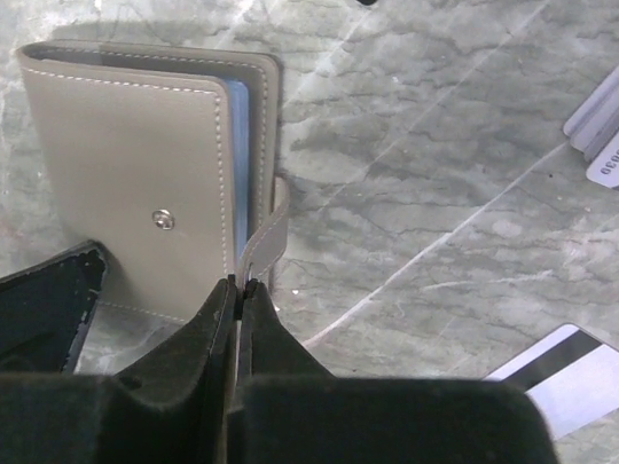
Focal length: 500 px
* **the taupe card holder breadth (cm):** 8.2
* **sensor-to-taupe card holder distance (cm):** 14.8
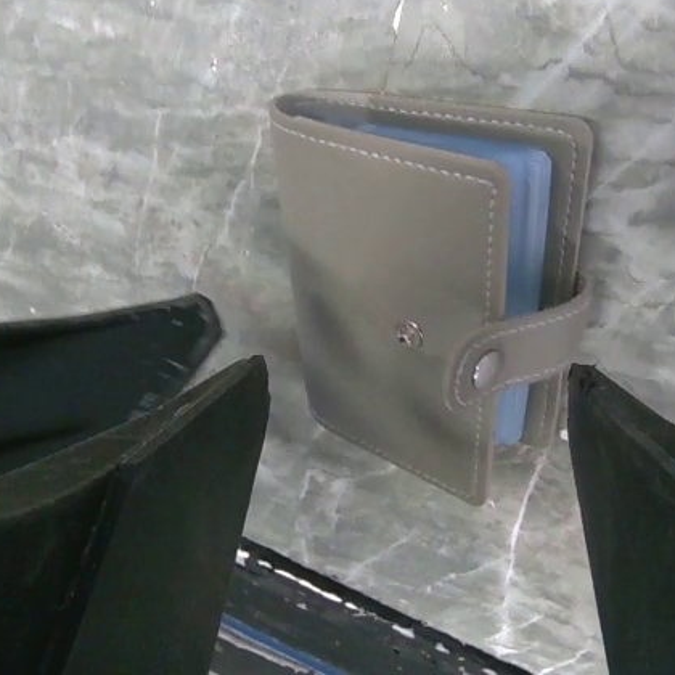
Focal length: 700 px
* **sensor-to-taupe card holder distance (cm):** 18.2
